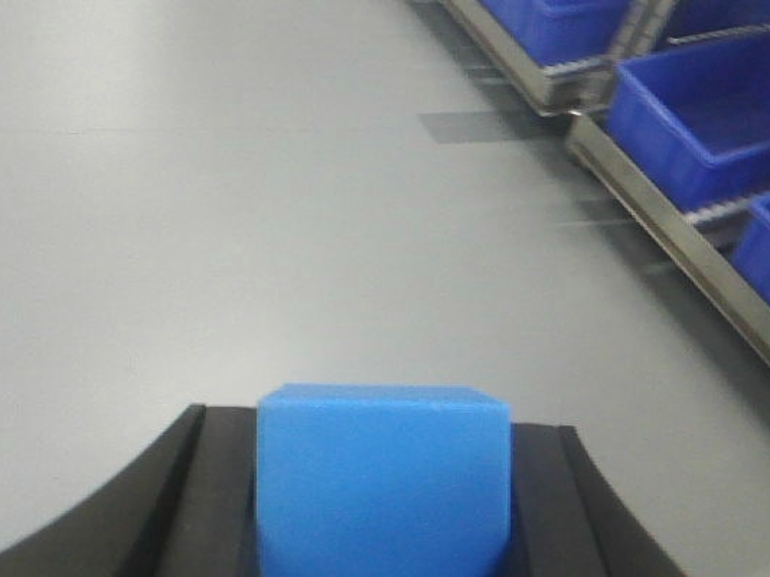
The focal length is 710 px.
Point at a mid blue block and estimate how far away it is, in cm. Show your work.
Position in the image: (384, 482)
Endpoints: (258, 522), (508, 522)
Span in pixels = 508 - 258 = 250 px
True span ≈ 3.4 cm
Depth = focal length · true span / span in pixels = 710 · 3.4 / 250 = 9.7 cm
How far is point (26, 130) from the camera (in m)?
1.512
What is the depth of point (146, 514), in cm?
8.5
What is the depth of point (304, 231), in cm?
145.5
